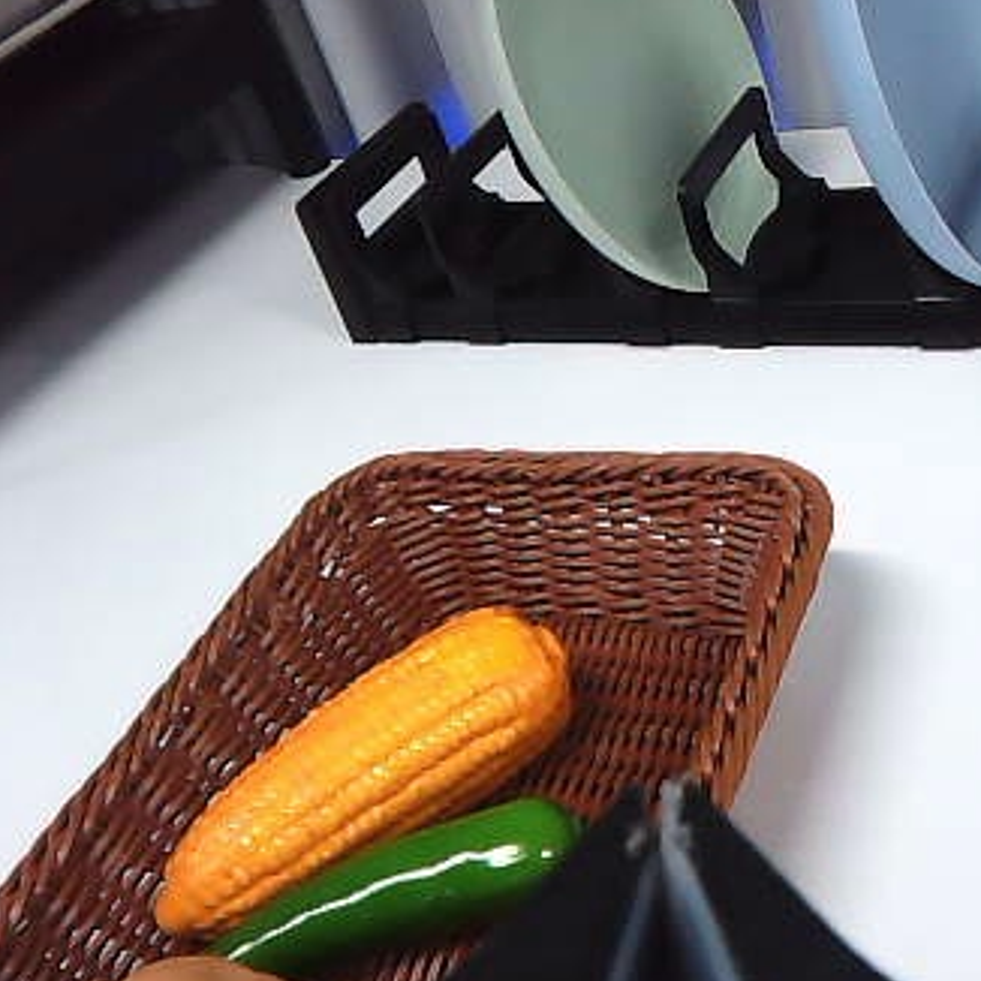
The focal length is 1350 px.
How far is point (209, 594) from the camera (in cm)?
58.2
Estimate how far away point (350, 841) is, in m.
0.39
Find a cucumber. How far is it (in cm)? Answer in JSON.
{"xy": [404, 883], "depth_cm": 37.4}
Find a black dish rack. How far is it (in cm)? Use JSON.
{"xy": [795, 251], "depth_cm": 65.2}
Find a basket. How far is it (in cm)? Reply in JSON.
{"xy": [669, 549], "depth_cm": 46.3}
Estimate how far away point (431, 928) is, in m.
0.38
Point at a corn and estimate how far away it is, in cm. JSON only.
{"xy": [374, 765], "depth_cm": 39.4}
